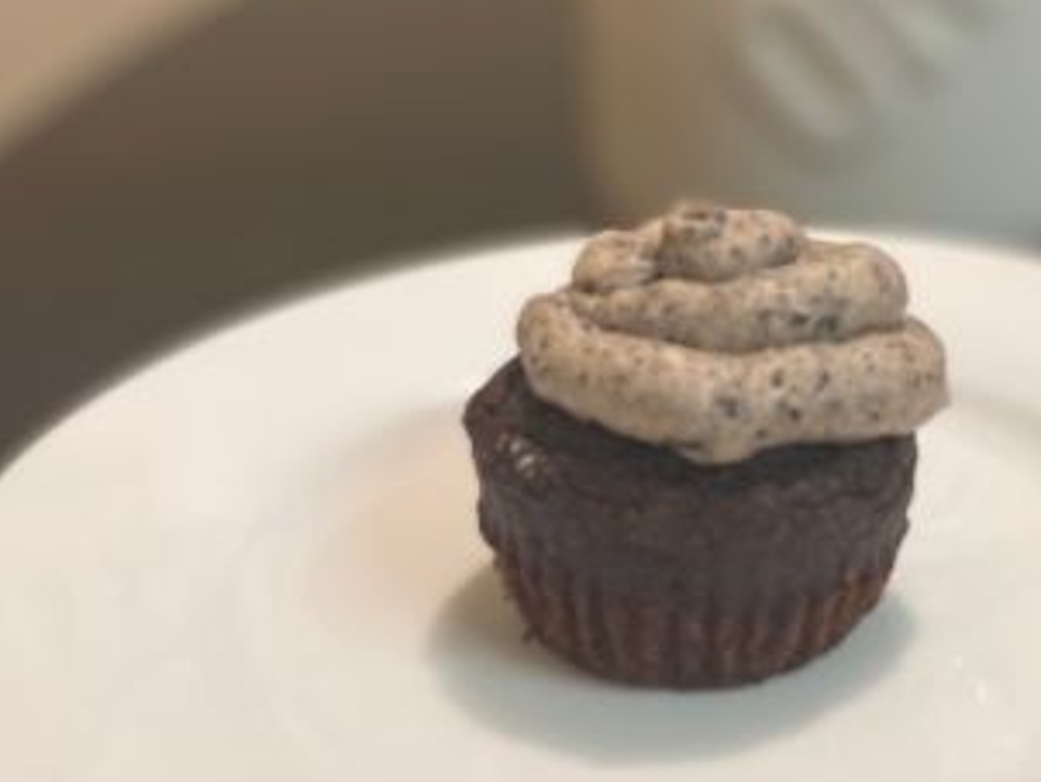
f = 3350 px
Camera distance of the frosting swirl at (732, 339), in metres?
0.453 m.
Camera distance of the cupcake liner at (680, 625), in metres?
0.458 m.
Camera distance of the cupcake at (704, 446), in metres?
0.448 m.
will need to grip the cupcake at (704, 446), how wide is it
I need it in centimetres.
6.0 cm.
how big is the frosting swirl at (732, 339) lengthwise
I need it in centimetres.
5.8 cm.
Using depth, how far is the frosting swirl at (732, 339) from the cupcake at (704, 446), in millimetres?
16 mm.
